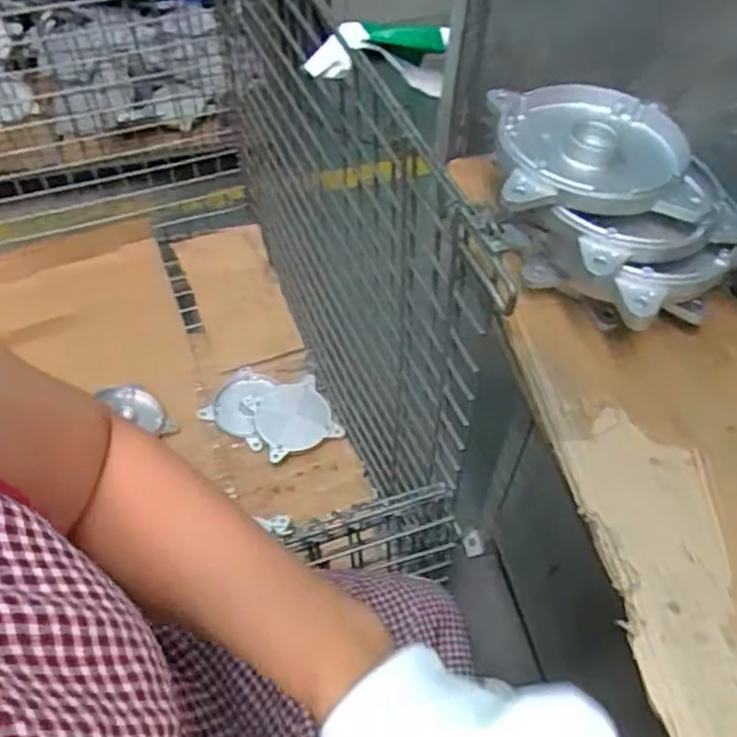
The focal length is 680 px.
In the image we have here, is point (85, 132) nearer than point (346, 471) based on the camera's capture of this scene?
No

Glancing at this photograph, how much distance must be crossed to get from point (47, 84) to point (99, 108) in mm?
109

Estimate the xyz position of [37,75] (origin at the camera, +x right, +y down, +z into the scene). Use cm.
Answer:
(-67.3, -59.4, 138.2)

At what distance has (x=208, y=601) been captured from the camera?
1.132ft

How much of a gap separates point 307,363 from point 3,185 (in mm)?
714

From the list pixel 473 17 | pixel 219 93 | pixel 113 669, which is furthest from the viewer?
pixel 219 93

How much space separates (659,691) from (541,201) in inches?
12.55

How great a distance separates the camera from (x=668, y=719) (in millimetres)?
379

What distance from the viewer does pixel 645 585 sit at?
0.421 metres

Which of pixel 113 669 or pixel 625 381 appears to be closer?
pixel 113 669

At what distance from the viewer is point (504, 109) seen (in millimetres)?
543

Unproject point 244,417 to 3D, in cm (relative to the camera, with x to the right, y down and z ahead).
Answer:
(-22.7, 8.9, 124.1)

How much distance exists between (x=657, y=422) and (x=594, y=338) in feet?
0.281

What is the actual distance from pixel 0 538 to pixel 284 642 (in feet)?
0.529

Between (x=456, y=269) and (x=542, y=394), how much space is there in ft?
0.459

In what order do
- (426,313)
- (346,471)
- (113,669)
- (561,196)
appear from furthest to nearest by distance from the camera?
(346,471), (426,313), (561,196), (113,669)

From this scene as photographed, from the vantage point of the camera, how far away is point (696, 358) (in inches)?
21.07

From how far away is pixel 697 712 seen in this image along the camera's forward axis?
0.379 m

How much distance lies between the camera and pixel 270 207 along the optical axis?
56.13 inches

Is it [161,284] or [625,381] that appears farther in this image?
[161,284]

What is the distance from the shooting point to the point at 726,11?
628 millimetres

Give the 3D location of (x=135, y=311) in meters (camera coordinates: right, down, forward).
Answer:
(-0.486, -0.119, 1.417)

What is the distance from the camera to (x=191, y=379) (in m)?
1.349
